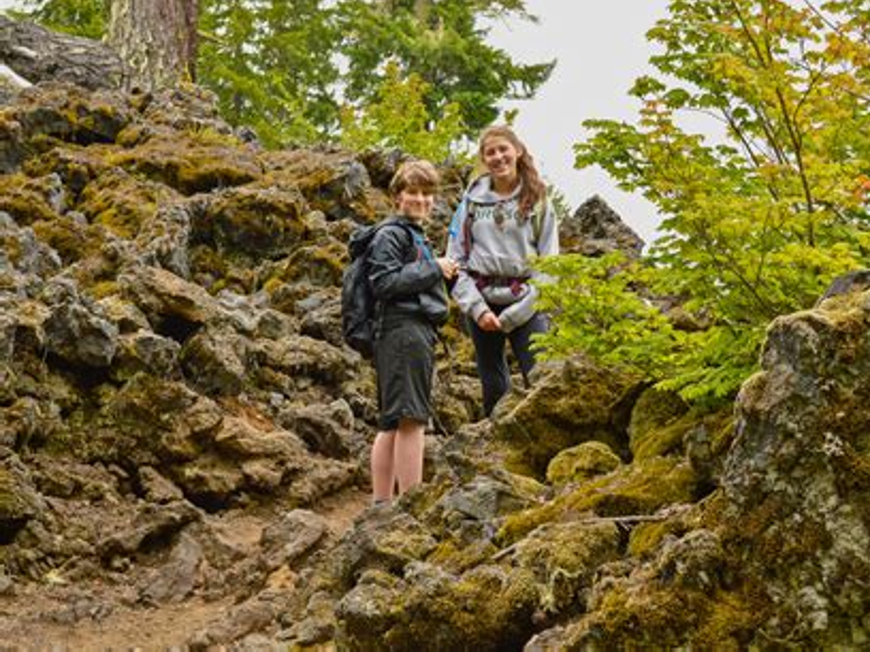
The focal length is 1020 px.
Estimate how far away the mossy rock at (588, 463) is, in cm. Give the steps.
Opposite edges: (545, 476), (618, 455)
Physical span ≈ 41.5 cm
Apparent span = √((618 - 545)² + (476 - 455)²) = 76 px
Distance = focal length × physical span / apparent span = 1020 × 41.5 / 76 = 557.0 cm
